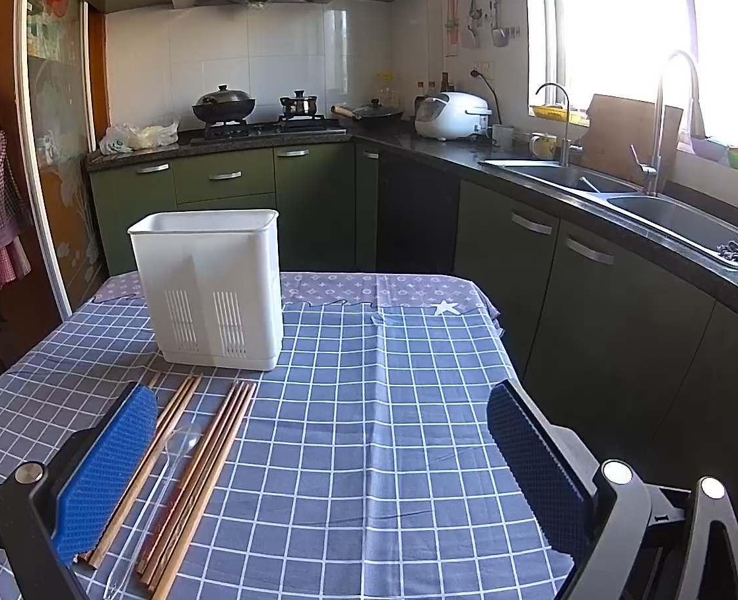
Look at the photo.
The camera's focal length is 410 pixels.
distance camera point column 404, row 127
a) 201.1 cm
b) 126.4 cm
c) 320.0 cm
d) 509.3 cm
a)
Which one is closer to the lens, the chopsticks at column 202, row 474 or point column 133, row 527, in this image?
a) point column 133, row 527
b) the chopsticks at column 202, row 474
a)
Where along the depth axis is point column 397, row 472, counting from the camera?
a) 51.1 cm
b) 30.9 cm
b)
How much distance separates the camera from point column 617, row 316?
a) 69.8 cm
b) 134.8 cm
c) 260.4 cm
a)
